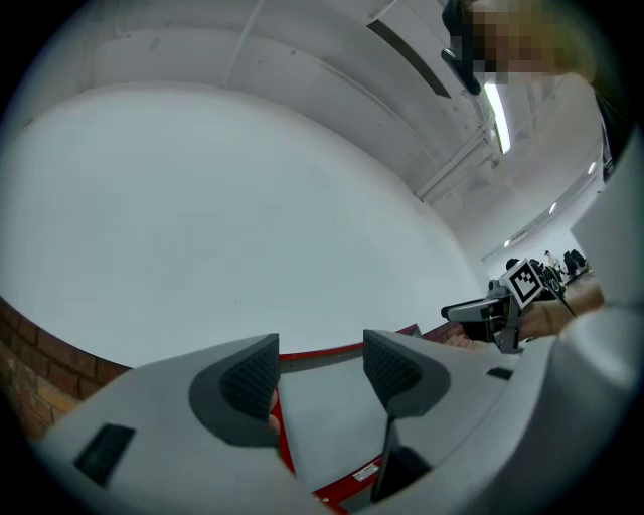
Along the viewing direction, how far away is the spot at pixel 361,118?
~1151 millimeters
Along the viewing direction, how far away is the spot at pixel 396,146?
~1429 millimeters
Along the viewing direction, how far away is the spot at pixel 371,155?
~1509 millimeters
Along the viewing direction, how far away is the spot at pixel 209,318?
~166 millimeters
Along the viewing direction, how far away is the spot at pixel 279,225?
~305 millimeters
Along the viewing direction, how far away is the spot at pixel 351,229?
~438 millimeters
